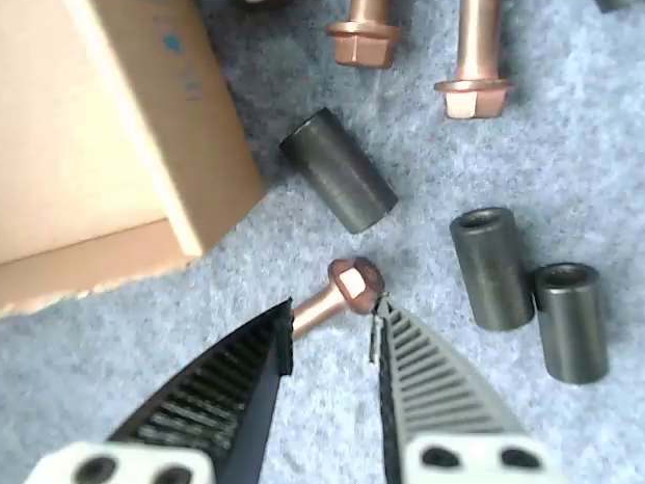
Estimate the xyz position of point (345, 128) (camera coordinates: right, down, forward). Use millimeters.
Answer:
(7, -33, 137)

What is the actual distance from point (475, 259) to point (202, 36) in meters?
0.097

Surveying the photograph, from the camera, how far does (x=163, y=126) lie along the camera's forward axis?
0.320 feet

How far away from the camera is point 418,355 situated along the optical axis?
0.103 metres

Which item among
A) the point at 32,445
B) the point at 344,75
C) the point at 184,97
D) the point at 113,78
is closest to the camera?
the point at 113,78

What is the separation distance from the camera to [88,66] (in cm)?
14.2

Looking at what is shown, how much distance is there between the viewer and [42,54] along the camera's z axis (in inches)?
5.62

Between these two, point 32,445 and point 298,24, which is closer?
point 298,24

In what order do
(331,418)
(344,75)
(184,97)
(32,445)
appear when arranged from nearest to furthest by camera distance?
(184,97), (344,75), (331,418), (32,445)

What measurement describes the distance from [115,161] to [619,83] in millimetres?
148

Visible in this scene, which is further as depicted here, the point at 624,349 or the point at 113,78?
the point at 624,349

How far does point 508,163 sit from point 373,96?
1.69 inches

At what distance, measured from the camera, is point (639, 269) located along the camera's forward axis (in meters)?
0.140

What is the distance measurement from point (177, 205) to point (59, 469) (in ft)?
0.166

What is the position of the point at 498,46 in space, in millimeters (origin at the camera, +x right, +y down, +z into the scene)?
(43, -48, 115)

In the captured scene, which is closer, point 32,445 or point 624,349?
point 624,349

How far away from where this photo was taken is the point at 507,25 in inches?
4.74

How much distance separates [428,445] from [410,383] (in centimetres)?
1.8

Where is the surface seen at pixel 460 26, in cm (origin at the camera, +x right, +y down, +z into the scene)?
(3.3, -5.2, 11.4)

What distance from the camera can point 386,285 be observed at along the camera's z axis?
15.7 centimetres

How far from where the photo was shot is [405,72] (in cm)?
12.9

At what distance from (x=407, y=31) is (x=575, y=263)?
0.275ft

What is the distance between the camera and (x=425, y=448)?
7.7 cm
